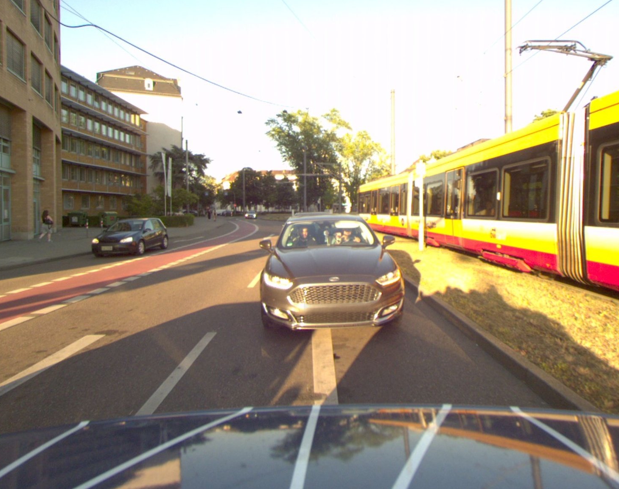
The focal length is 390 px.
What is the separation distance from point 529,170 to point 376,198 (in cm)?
1573

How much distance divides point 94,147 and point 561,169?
50.5 m

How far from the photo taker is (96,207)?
1857 inches

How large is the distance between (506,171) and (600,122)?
2985mm

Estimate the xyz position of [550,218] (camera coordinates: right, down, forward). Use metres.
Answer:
(4.55, -0.50, 7.15)

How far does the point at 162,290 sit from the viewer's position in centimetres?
859

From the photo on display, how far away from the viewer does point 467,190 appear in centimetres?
1091

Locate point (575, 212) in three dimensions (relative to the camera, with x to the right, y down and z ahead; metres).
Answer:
(4.56, -0.56, 6.50)

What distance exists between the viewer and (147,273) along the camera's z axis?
11.2m

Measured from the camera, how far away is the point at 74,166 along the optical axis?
139ft

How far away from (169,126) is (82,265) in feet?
179

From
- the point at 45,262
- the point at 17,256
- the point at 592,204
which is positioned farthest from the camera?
the point at 17,256

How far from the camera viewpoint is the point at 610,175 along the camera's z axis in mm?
6015

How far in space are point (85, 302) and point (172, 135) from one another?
6087 centimetres

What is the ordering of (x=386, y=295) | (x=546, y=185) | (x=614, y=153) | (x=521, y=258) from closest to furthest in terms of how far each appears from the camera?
(x=386, y=295), (x=614, y=153), (x=546, y=185), (x=521, y=258)

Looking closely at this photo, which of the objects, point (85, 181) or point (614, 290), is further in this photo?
point (85, 181)

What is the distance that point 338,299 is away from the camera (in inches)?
168

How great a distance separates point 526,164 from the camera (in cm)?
787

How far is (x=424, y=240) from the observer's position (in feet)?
49.8

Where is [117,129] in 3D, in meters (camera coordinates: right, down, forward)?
(-25.76, -15.65, 51.47)

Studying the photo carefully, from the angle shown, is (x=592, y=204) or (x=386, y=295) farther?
(x=592, y=204)

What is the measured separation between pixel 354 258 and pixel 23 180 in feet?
71.7

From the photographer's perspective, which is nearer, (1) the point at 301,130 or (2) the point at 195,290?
(2) the point at 195,290
